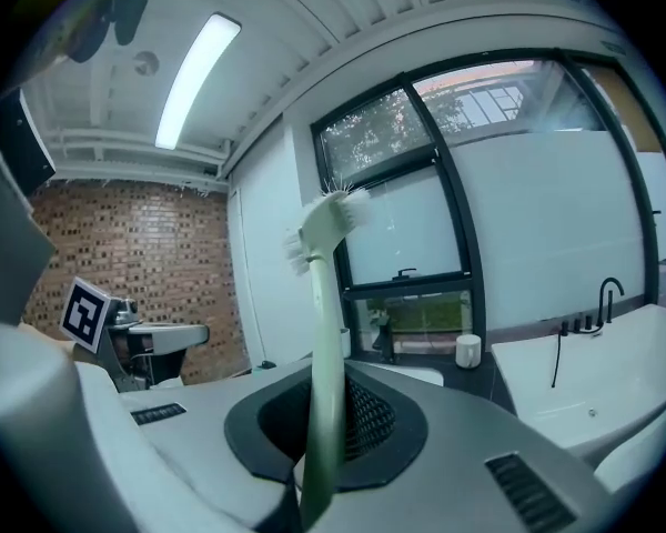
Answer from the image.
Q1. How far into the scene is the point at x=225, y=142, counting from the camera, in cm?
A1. 163.6 cm

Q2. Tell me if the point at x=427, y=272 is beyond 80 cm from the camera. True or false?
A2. true

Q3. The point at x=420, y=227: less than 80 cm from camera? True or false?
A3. false

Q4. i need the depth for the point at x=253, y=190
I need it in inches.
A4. 67.8 in

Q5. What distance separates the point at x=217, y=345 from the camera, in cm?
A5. 177.2 cm

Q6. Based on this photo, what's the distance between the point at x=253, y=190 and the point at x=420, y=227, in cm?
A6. 174.1 cm

